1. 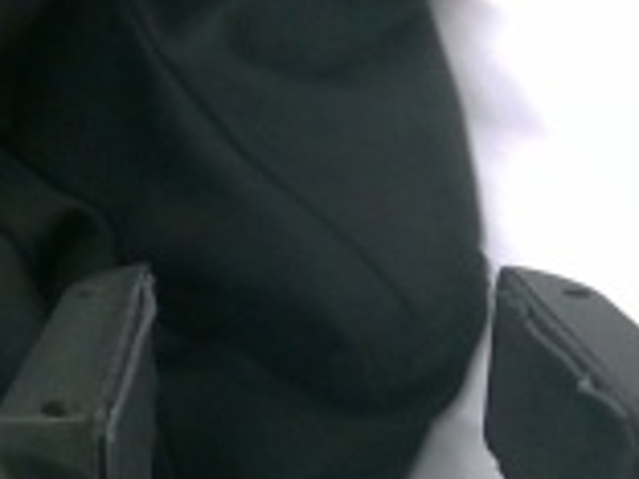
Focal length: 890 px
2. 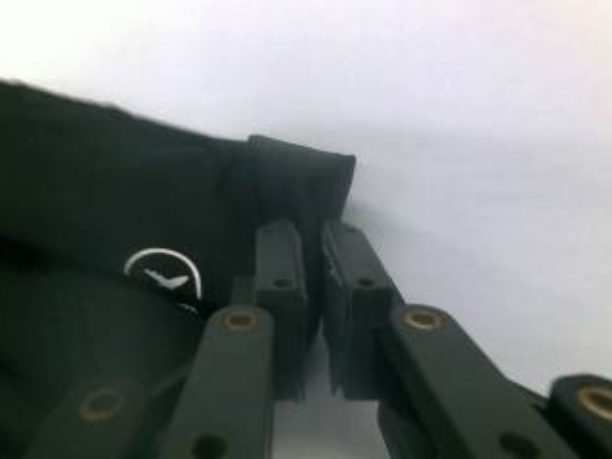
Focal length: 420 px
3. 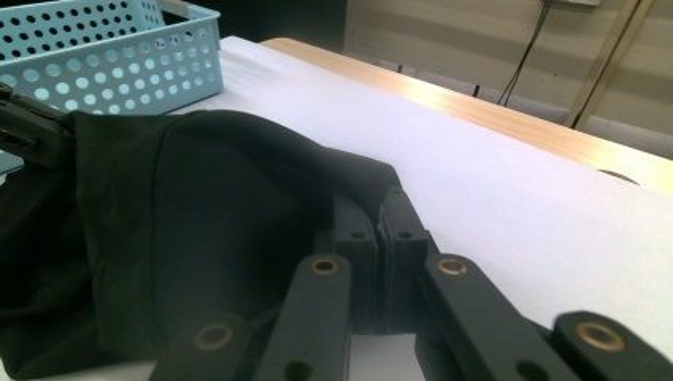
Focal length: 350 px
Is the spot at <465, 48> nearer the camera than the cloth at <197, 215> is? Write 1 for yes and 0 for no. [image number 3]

0

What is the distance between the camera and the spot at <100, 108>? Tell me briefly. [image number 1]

Roughly 16.8 centimetres from the viewpoint.

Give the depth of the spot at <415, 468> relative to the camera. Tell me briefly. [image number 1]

Somewhere near 12.0 centimetres.

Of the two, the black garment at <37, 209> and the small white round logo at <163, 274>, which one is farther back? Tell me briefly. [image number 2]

That would be the black garment.

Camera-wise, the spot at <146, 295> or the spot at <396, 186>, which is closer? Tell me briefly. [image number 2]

That would be the spot at <146, 295>.

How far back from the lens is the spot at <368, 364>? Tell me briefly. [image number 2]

About 7.8 centimetres.

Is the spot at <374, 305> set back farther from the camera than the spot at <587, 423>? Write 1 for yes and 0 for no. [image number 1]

1

